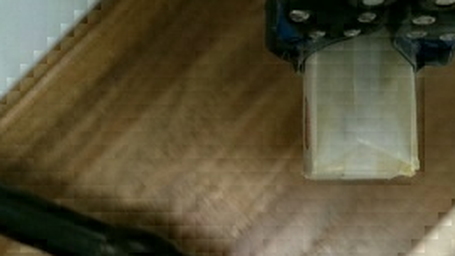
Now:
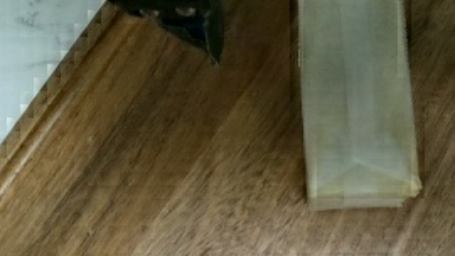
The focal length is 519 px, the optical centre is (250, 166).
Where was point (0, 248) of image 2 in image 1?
[45, 111]
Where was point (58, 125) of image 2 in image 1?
[93, 41]
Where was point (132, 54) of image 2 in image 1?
[149, 5]
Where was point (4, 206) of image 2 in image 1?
[51, 86]
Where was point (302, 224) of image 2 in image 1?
[233, 133]
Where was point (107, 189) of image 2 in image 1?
[118, 88]
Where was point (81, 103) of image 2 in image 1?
[111, 30]
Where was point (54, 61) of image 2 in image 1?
out of view
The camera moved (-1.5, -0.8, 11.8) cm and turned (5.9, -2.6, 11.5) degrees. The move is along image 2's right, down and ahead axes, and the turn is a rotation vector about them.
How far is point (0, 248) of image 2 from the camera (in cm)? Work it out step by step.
Match in image 1: (45, 111)
Lens distortion: small
With the camera's turn undone = (45, 111) rotated by (-5.9, 2.6, -11.5) degrees = (71, 204)
Shift in x = 71 - 0 = 71 px
Pixels from centre = 71 - 250 = -179 px
Depth = (focal length * move right - pixels from centre * move ahead) / shift = (519 * (-1.5) - (-179) * 11.8) / 71 = (-778.5 - (-2112.2)) / 71 = 1333.7 / 71 = 18.8 cm
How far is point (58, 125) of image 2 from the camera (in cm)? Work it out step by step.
Match in image 1: (93, 41)
Lens distortion: small
With the camera's turn undone = (93, 41) rotated by (-5.9, 2.6, -11.5) degrees = (105, 128)
Shift in x = 105 - 58 = 47 px
Pixels from centre = 105 - 250 = -145 px
Depth = (focal length * move right - pixels from centre * move ahead) / shift = (519 * (-1.5) - (-145) * 11.8) / 47 = (-778.5 - (-1711)) / 47 = 932.5 / 47 = 19.8 cm
